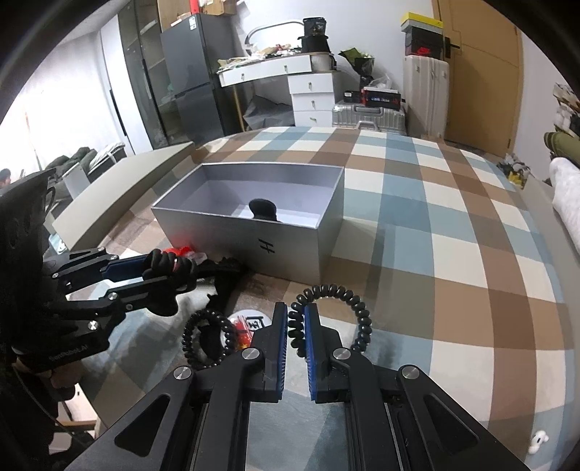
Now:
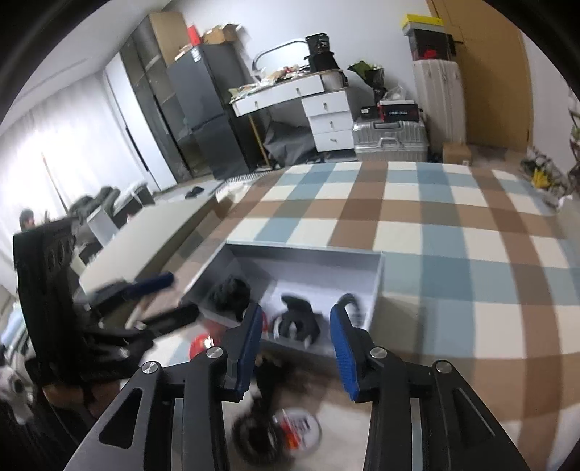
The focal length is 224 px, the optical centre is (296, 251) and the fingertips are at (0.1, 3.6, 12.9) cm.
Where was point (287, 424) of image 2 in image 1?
[241, 324]
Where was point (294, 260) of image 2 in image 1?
[261, 179]
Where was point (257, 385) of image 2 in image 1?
[214, 284]
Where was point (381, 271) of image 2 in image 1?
[338, 181]
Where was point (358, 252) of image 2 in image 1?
[320, 167]
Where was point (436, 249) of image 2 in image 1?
[396, 191]
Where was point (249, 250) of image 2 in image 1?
[222, 172]
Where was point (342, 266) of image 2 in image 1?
[305, 183]
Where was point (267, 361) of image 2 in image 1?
[226, 260]
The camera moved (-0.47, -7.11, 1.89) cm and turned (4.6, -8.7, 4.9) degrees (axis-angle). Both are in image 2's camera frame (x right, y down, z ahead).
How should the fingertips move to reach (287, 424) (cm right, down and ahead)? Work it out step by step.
Same point in image 1: (241, 324)
Lens distortion: too large to triangulate
Depth: about 14.5 cm
Right of the camera: about -0.7 cm
Down from the camera: about 14.4 cm
Offset = (right, down, depth) - fingertips = (-0.7, 14.4, 14.5) - (0.1, 3.6, 12.9) = (-0.8, 10.8, 1.6) cm
Between the fingers? no
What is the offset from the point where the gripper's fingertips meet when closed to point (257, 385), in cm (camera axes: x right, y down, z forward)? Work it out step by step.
Same point in image 1: (214, 284)
Lens distortion: too large to triangulate
Depth: about 17.6 cm
Right of the camera: about -3.5 cm
Down from the camera: about 12.2 cm
Offset = (right, down, depth) - fingertips = (-3.5, 12.2, 17.6) - (0.1, 3.6, 12.9) = (-3.6, 8.6, 4.7) cm
Between the fingers? no
